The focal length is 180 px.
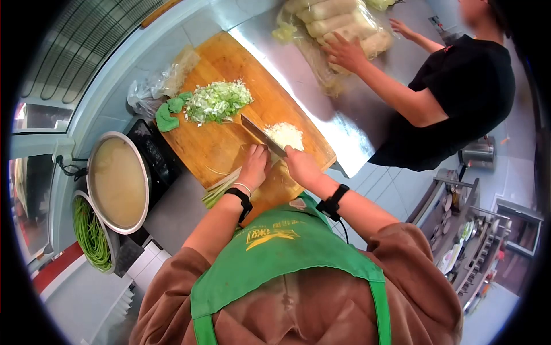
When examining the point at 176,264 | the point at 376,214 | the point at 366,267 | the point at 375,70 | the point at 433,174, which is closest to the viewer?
the point at 366,267

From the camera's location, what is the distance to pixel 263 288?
0.536ft

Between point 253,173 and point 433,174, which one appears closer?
point 253,173

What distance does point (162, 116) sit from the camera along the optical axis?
47.6 centimetres

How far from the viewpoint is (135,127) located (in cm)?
46.3

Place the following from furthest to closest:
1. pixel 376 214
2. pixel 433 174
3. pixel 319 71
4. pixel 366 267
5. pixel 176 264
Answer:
pixel 433 174 > pixel 319 71 > pixel 376 214 > pixel 176 264 > pixel 366 267

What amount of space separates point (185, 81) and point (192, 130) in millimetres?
189

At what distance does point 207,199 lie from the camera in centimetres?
56.8

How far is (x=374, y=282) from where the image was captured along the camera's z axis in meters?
0.153

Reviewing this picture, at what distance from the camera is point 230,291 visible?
0.151 metres

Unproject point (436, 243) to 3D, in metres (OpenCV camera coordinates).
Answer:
(2.167, 0.972, 1.540)

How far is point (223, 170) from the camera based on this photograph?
574 mm

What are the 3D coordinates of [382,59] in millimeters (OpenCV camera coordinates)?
(569, -630, 703)

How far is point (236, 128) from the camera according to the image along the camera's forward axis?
22.06 inches

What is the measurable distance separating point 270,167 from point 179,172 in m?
0.322

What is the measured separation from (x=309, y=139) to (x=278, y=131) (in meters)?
0.113

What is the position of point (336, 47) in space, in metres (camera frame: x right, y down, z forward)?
(0.196, -0.432, 0.471)

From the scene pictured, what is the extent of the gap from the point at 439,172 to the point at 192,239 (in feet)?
9.192

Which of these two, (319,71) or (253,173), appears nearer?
(253,173)

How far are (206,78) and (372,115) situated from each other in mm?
662

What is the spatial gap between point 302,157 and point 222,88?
1.106ft

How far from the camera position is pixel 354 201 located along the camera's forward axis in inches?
13.65

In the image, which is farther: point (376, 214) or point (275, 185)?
point (275, 185)
